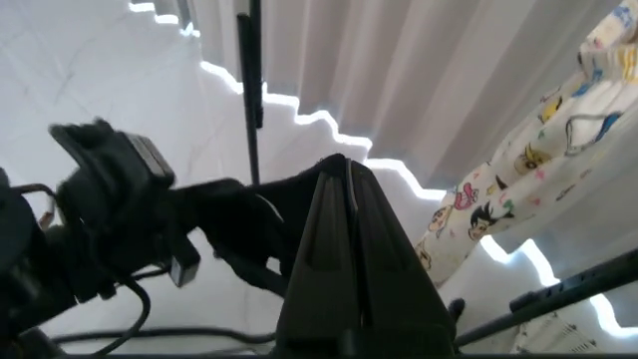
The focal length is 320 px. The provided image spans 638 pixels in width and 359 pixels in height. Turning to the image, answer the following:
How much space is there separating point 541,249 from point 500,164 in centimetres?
92.7

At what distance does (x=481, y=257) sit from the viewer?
1.144m

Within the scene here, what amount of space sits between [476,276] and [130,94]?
1.606m

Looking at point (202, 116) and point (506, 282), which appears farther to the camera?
point (202, 116)

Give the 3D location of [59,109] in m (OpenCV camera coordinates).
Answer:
(-1.097, -0.299, 1.376)

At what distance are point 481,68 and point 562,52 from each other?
22.2 cm

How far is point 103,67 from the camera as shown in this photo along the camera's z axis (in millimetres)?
1535

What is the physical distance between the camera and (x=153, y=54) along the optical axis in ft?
5.280

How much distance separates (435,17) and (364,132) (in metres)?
0.546

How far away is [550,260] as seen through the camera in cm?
114.7

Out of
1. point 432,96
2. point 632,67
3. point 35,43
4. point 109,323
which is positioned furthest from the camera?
point 35,43

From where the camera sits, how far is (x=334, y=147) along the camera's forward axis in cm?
137.7

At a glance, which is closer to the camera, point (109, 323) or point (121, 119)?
point (109, 323)

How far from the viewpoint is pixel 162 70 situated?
5.091ft

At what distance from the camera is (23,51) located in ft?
5.115

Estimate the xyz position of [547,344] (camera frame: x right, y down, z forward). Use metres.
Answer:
(0.504, 0.358, 0.682)

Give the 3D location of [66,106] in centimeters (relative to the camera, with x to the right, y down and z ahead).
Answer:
(-107.4, -31.4, 138.7)

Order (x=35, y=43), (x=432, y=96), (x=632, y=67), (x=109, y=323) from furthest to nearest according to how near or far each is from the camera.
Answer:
(x=35, y=43) → (x=432, y=96) → (x=109, y=323) → (x=632, y=67)

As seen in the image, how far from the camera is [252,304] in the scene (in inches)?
38.76

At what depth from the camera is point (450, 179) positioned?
1.319 m

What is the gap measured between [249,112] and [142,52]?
3.983ft

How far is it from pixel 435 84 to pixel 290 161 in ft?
2.066

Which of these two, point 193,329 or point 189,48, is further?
point 189,48
